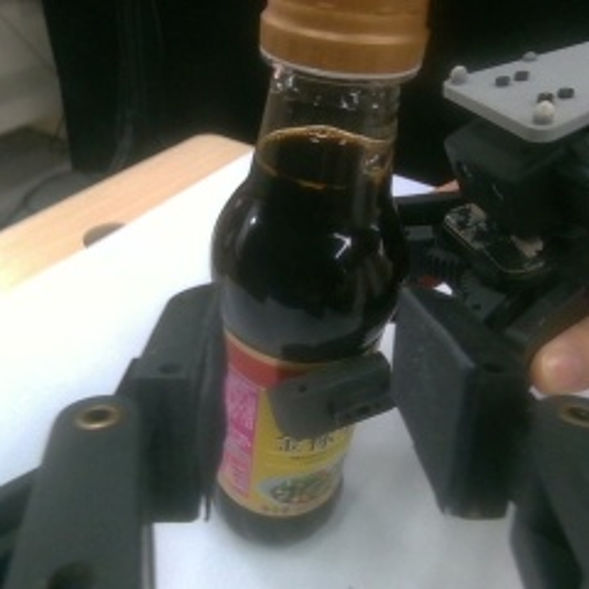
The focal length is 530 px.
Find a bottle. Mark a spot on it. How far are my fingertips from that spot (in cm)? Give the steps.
Where the fingertips would meet: pixel (303, 330), depth ≈ 11.4 cm
Bottle: pixel (310, 239), depth ≈ 15.1 cm
Forward = object depth - fingertip depth = 15.1 - 11.4 = 3.7 cm
Right of the fingertips ≈ 0.5 cm
Down from the fingertips ≈ -2.3 cm
Distance = sqrt(forward^2 + right^2 + down^2) = sqrt(3.7^2 + 0.5^2 + (-2.3)^2) = 4.4 cm
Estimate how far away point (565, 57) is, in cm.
18.1
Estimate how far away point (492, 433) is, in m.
0.07
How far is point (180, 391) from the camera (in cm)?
7.4
